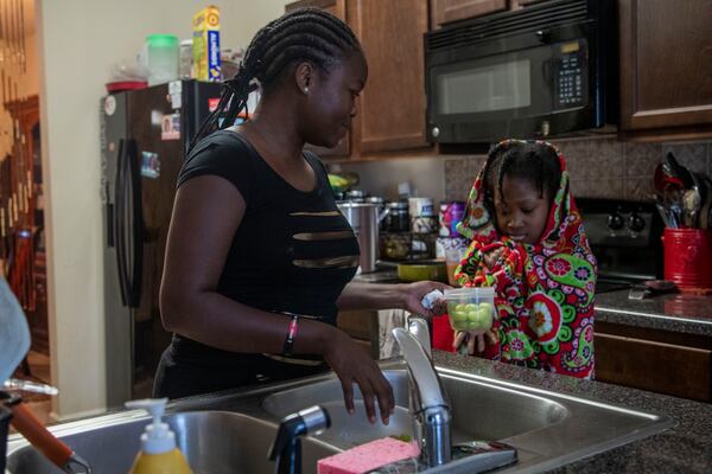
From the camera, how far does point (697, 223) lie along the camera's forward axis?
246 cm

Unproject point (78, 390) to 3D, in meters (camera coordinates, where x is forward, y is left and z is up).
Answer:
(4.02, 1.37, -0.76)

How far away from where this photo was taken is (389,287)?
1.43 m

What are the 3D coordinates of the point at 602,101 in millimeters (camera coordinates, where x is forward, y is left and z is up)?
(2482, -749, 413)

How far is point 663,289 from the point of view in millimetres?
2420

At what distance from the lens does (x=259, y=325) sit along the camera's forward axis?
1.09 meters

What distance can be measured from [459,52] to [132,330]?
1966mm

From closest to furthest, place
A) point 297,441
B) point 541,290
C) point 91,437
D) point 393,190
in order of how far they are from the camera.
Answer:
point 297,441
point 91,437
point 541,290
point 393,190

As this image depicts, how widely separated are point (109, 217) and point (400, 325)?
1.73 meters

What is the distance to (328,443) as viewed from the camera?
1.10 metres

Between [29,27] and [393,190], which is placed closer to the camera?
[393,190]

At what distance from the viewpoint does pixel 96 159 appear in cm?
404

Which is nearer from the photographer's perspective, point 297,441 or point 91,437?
point 297,441

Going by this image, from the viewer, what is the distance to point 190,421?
3.79ft

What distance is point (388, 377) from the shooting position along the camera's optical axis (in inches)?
54.2

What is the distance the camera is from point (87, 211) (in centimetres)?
402

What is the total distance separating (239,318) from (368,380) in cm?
23

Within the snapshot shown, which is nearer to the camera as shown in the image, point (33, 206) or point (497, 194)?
point (497, 194)

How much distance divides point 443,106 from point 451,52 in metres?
0.20

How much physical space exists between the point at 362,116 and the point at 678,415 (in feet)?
8.43

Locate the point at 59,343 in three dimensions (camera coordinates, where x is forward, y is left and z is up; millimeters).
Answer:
(3990, 1448, -519)

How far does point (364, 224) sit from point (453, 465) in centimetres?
252

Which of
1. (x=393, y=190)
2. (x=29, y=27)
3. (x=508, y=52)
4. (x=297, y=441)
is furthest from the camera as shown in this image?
(x=29, y=27)
